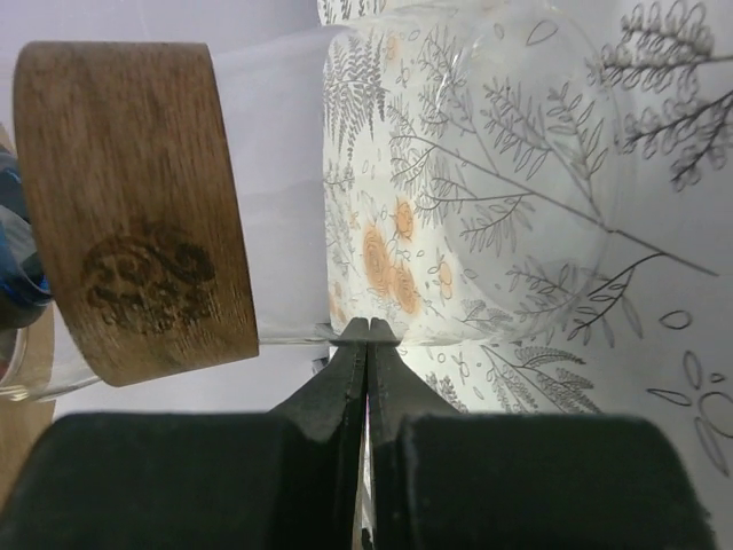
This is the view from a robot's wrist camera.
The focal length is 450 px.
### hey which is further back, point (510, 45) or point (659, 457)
Point (510, 45).

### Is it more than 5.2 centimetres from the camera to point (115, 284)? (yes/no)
Yes.

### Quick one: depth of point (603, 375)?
10.4 centimetres.

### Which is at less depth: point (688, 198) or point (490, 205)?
Point (688, 198).

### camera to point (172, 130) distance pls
7.6 centimetres.

